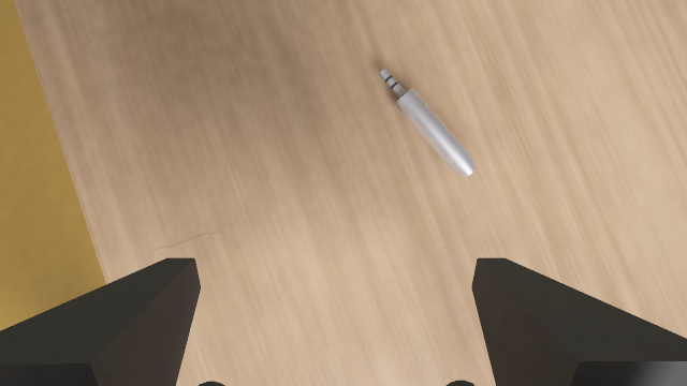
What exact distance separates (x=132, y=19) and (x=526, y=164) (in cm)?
17.0

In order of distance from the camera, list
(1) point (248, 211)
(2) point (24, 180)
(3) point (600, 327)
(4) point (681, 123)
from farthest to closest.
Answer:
(2) point (24, 180), (4) point (681, 123), (1) point (248, 211), (3) point (600, 327)

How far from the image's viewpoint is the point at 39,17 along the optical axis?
16.2 centimetres

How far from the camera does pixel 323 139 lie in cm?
16.8

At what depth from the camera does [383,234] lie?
6.55 inches

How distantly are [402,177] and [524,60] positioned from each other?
77 millimetres

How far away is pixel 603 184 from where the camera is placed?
0.591ft

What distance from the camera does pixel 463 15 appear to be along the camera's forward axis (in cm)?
18.3

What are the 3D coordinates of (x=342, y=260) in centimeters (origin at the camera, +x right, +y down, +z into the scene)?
(0.0, 2.6, 16.3)

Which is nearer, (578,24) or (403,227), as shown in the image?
(403,227)

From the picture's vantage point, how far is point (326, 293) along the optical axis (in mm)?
161

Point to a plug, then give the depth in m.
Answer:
(430,128), 0.165 m

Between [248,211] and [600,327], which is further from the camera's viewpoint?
[248,211]

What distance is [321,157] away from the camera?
0.549ft

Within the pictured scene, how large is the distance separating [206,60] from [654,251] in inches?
7.95

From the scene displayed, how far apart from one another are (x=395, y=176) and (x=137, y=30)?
117 millimetres

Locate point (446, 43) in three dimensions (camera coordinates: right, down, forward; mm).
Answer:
(44, -64, 180)

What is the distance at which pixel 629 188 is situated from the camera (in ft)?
0.59
